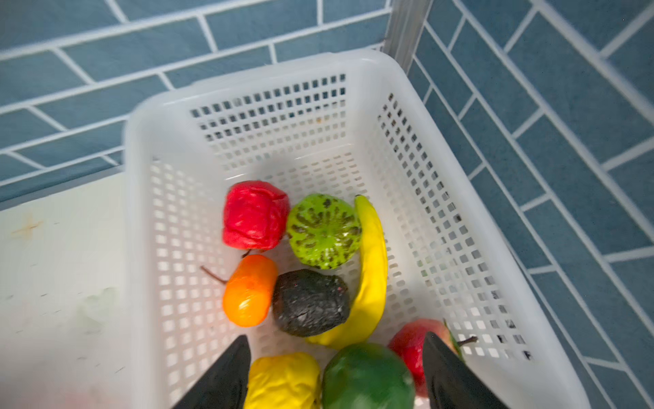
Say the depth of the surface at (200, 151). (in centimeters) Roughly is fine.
27
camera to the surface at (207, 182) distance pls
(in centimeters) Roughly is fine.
28
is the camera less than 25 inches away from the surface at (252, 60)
Yes
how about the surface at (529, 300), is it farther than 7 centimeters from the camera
Yes
